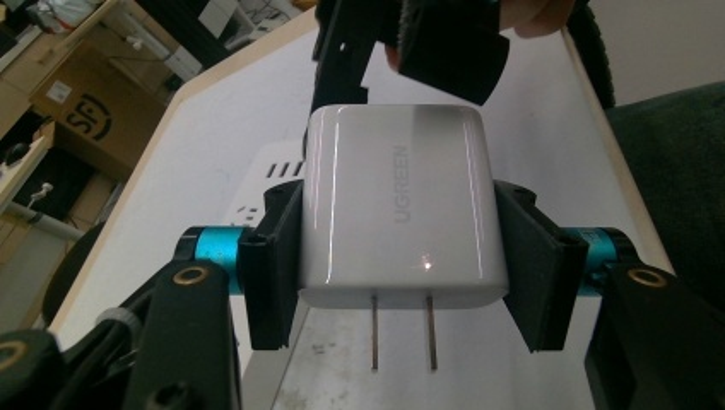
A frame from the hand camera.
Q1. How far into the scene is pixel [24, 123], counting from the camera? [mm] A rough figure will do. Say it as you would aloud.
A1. Two thousand seventy-four millimetres

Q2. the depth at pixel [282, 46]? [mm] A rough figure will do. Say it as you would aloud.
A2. Four hundred eighty millimetres

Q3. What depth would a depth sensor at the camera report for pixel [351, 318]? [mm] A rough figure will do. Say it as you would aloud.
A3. Two hundred ten millimetres

